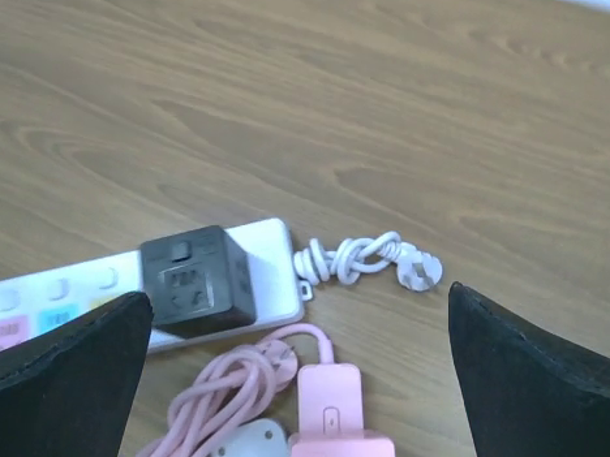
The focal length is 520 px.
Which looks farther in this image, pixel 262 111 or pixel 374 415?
pixel 262 111

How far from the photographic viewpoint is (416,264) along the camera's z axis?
14.86 inches

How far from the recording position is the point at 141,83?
1.607 feet

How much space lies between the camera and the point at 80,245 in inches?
17.57

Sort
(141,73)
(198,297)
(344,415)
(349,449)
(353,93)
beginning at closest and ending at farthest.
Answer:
(349,449) < (198,297) < (344,415) < (353,93) < (141,73)

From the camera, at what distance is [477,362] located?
0.122 meters

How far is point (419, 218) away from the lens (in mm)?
412

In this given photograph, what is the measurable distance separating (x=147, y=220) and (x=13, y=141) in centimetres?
16.6

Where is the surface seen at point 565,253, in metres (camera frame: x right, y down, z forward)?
(0.199, 0.019, 0.388)

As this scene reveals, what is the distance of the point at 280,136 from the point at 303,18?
124 millimetres

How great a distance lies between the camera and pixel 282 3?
497mm

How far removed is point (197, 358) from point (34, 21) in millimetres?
393

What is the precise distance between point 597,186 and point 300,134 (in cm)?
24.5

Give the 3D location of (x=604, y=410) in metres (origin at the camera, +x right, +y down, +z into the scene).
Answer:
(0.042, 0.025, 0.070)

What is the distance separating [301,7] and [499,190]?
0.255 metres

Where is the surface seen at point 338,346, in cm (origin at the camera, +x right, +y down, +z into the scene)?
(2.5, 9.0, 39.0)

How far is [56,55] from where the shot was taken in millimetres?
515

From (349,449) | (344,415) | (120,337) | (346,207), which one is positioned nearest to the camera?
(120,337)

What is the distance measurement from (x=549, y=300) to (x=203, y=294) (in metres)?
0.252

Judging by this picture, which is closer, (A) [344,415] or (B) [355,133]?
(A) [344,415]

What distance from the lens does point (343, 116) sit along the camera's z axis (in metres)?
0.450

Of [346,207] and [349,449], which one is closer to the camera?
[349,449]

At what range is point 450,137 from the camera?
0.430 meters
